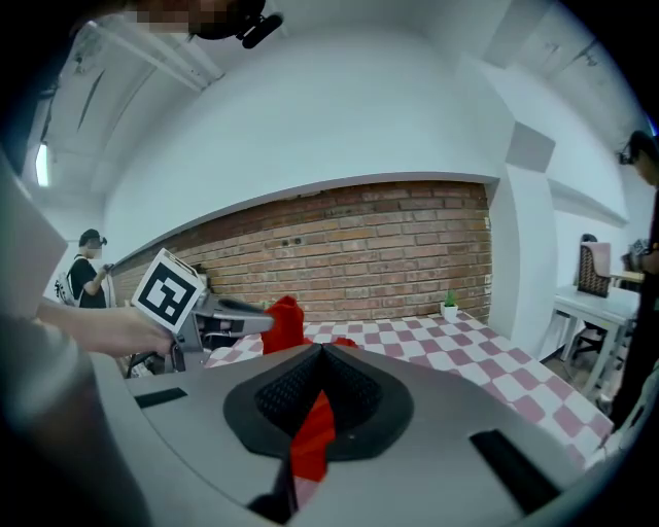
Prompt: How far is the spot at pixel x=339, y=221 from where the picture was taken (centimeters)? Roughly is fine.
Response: 75 cm

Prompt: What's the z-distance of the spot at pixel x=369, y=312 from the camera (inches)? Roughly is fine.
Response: 30 in

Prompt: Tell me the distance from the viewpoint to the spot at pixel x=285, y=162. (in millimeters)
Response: 620 mm

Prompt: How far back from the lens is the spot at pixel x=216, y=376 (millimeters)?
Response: 53 mm

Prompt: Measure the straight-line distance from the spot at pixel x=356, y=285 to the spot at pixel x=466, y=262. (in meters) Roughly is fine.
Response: 0.61 m

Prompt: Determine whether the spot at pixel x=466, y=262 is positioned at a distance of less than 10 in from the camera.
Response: Nope

